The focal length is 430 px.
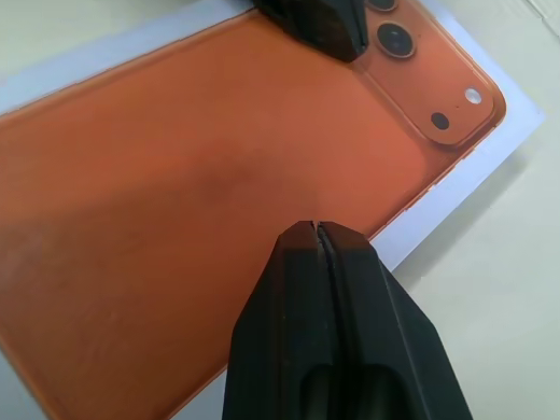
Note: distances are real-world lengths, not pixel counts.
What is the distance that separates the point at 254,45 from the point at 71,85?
54 mm

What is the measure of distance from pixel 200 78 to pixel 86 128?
3.4cm

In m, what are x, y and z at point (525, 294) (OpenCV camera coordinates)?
(0.085, 0.029, 0.147)

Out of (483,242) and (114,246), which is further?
(483,242)

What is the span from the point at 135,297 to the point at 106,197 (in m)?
0.025

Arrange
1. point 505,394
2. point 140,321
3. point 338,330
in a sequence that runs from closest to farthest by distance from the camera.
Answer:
point 338,330 → point 140,321 → point 505,394

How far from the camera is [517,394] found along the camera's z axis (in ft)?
0.434

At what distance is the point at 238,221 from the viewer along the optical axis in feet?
0.346

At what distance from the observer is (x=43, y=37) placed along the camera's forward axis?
0.428 feet

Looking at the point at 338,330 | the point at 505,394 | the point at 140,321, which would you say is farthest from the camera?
the point at 505,394

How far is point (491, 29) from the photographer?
0.201m

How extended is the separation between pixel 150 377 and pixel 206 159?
0.053 meters

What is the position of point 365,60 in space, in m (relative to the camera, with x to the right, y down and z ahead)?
(0.029, -0.051, 0.144)

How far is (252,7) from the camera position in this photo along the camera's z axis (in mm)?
133

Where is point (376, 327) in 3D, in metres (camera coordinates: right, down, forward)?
(0.014, 0.017, 0.062)

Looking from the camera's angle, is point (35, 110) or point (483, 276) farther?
point (483, 276)

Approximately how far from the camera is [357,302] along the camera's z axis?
6.5cm

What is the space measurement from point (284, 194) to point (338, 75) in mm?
50

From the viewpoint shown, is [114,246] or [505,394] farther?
[505,394]

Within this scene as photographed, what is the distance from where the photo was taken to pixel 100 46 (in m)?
0.118

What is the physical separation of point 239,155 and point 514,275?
10.6 cm

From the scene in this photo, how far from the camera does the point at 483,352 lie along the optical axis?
13.4 centimetres

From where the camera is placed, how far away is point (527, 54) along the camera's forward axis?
0.202 metres
